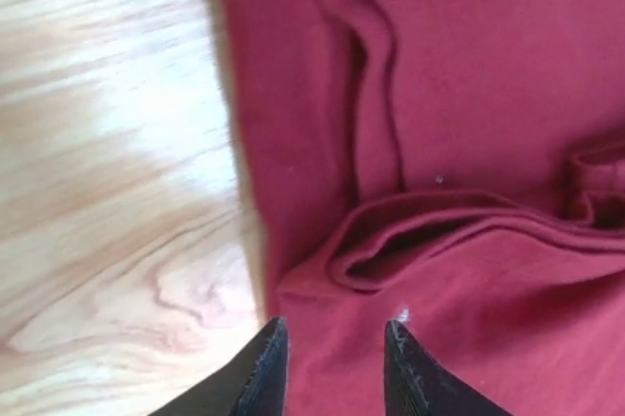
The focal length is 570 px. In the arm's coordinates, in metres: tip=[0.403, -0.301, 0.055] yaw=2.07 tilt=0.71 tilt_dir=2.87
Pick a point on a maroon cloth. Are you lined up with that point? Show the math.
Maroon cloth: at (492, 97)
Going straight down, the gripper lands at: (275, 289)
Error right in the picture ≈ 0.080 m
Error up in the picture ≈ 0.054 m
Picture right, in the arm's axes = (cos(yaw), sin(yaw)) = (cos(2.07), sin(2.07)) = (-0.479, 0.878)
Picture up, in the arm's axes = (-sin(yaw), cos(yaw)) = (-0.878, -0.479)
Move = error right · picture right + error up · picture up = 0.080 · (-0.479, 0.878) + 0.054 · (-0.878, -0.479) = (-0.086, 0.044) m
Goal = tip + move = (0.403, -0.301) + (-0.086, 0.044) = (0.317, -0.257) m
Distance to move = √((-0.086)² + 0.044²) = 0.097 m
Lined up (within 0.02 m)? 0.097 ≥ 0.02, so no
